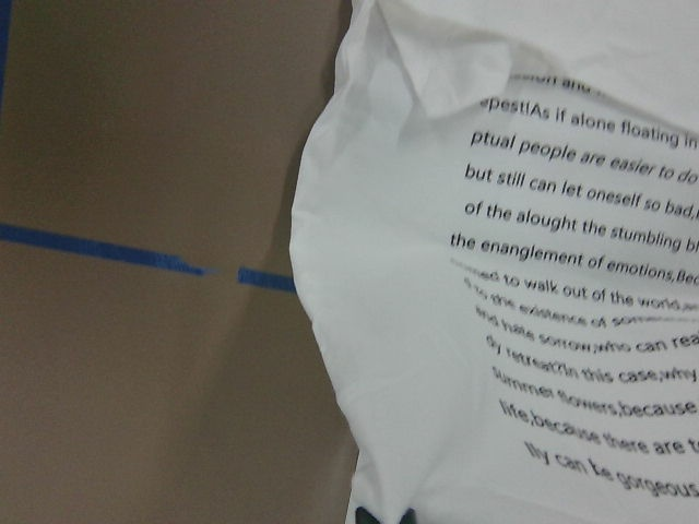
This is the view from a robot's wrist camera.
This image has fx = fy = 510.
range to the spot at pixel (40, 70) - 29.2 cm
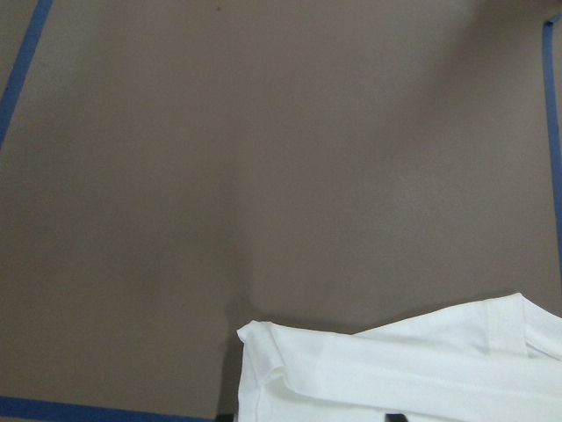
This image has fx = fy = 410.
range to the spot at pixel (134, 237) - 25.0 cm
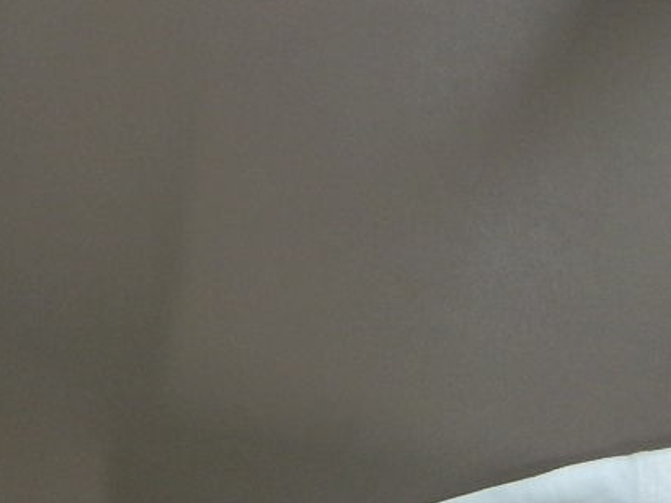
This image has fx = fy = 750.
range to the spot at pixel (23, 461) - 23.1 cm
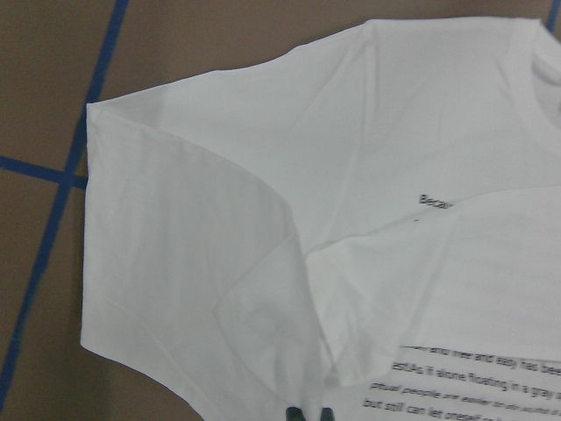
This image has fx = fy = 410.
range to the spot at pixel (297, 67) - 35.0 cm
